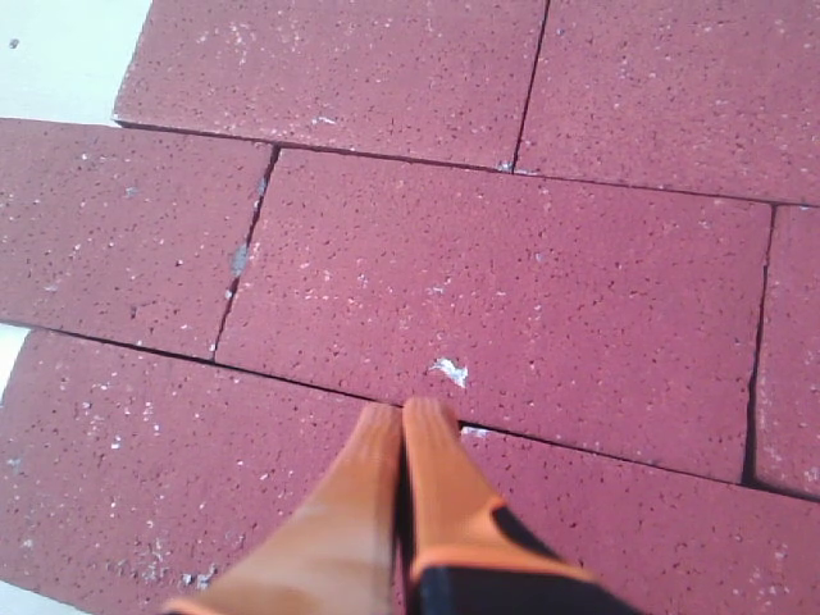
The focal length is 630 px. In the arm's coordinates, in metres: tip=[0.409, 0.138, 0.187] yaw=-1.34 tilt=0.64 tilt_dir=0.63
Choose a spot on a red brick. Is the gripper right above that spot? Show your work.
Red brick: at (596, 308)
Where the gripper would land: (503, 438)
Gap right in the picture ≈ 0.041 m
Gap up in the picture ≈ 0.056 m
Picture right, in the arm's axes = (cos(yaw), sin(yaw)) = (cos(-1.34), sin(-1.34)) = (0.229, -0.973)
Picture up, in the arm's axes = (-sin(yaw), cos(yaw)) = (0.973, 0.229)
Move = gap right × picture right + gap up × picture up = 0.041 × (0.229, -0.973) + 0.056 × (0.973, 0.229) = (0.064, -0.027) m
Target = tip + move = (0.409, 0.138) + (0.064, -0.027) = (0.473, 0.111) m
Distance to move = √(0.064² + (-0.027)²) = 0.069 m
Lined up (within 0.02 m)? 0.069 ≥ 0.02, so no
